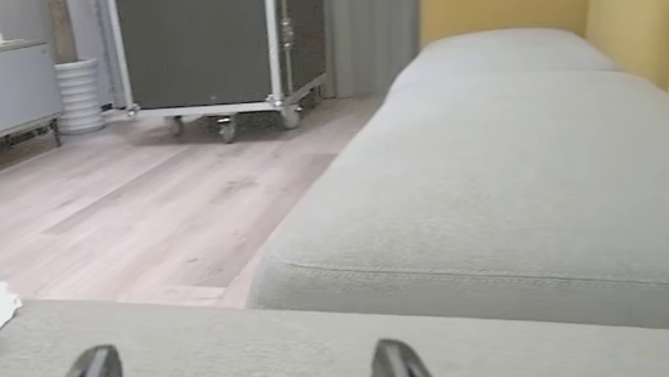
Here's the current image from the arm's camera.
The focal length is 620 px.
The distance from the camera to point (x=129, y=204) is 199.5 cm.
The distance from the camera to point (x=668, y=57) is 150.9 cm.
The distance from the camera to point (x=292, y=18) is 282.2 cm.
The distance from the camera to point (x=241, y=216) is 181.9 cm.
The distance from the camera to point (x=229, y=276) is 140.6 cm.
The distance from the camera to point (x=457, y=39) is 246.4 cm.
